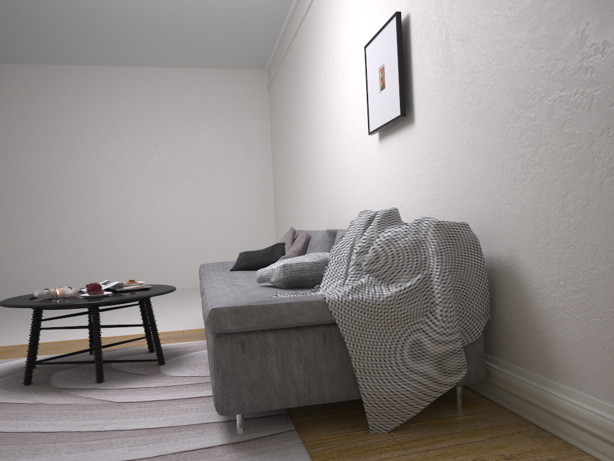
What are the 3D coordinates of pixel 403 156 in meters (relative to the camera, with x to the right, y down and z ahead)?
(0.56, -0.43, 3.12)

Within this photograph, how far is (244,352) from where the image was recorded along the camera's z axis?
6.42 feet

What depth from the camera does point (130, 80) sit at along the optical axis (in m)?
7.87

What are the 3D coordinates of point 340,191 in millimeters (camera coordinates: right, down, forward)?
(276, -327, 4515)

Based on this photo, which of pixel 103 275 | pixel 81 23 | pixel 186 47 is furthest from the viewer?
pixel 103 275

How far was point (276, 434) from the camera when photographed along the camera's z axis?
1990 millimetres

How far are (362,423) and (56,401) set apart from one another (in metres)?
1.46

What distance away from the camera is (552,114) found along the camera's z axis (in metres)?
1.80

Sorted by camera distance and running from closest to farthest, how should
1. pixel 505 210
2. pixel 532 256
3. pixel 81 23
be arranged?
pixel 532 256 → pixel 505 210 → pixel 81 23

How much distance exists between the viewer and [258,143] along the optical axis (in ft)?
27.0

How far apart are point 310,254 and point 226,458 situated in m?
1.26

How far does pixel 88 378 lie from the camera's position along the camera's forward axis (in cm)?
297

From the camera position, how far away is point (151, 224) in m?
7.90

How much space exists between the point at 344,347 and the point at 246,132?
653 centimetres

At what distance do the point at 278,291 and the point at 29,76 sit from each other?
6606mm

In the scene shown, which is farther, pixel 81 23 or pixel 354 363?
pixel 81 23

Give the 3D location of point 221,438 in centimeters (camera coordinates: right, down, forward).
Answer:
(-31, 75, 198)

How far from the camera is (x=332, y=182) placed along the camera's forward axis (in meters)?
4.74

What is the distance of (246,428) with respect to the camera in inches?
81.6

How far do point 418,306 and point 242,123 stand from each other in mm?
6577

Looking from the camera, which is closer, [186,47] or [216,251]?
[186,47]

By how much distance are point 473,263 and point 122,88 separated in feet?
22.7

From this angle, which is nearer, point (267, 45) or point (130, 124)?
point (267, 45)
